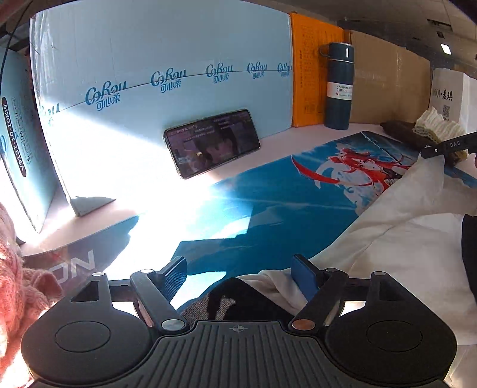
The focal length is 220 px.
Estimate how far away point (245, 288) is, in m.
0.141
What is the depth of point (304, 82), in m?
0.445
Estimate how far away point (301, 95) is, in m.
0.458
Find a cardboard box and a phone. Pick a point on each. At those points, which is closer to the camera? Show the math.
Cardboard box: pixel (391, 87), depth ≈ 49.1 cm
Phone: pixel (199, 146), depth ≈ 30.5 cm
Comparison: 30.5 < 49.1
Closer: phone
